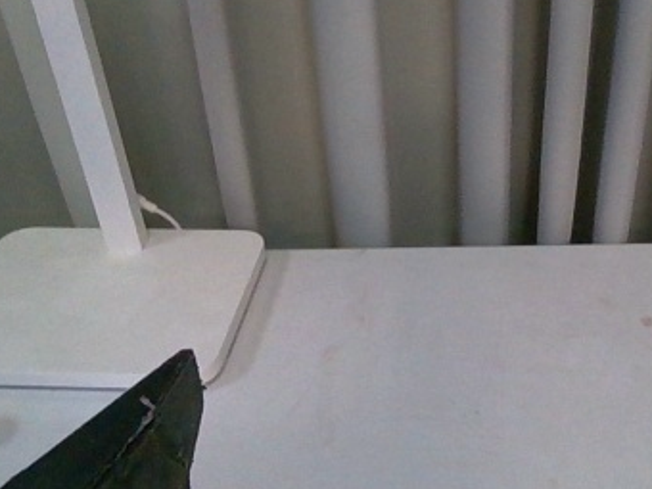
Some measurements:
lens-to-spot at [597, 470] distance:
40.4 cm
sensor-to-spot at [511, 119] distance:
57.9 cm
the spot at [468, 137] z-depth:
59.0 cm
